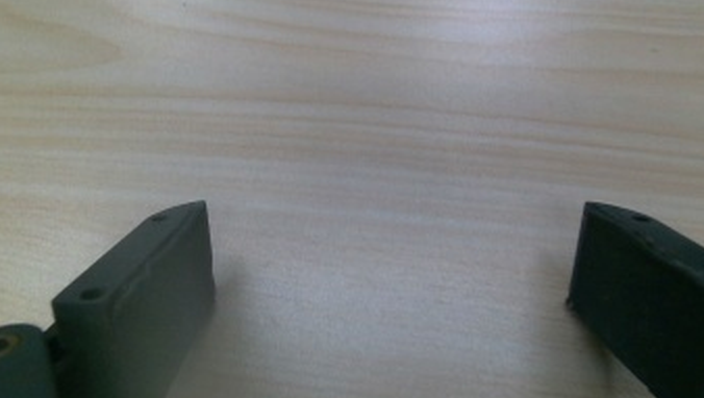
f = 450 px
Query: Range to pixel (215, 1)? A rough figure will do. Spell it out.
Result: fifteen centimetres
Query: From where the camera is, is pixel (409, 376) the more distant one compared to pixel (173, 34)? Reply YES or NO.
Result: NO
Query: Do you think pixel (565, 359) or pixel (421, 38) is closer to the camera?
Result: pixel (565, 359)
